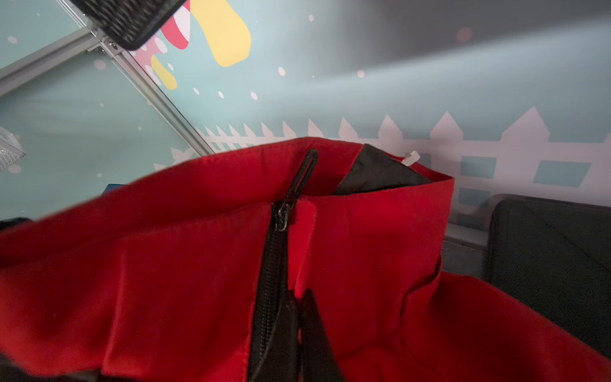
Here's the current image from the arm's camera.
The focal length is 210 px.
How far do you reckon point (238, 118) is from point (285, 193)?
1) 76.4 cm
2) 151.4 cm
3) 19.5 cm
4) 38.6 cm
4
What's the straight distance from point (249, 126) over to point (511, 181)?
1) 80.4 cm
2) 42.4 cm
2
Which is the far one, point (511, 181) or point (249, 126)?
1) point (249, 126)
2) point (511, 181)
1
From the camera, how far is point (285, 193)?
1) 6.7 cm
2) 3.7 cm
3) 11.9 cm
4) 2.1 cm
3
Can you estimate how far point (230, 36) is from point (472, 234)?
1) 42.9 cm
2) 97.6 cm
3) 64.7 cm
1
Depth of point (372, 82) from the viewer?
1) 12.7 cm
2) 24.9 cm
2
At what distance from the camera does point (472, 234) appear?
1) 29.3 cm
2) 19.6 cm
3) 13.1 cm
1
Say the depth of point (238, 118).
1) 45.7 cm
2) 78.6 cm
1
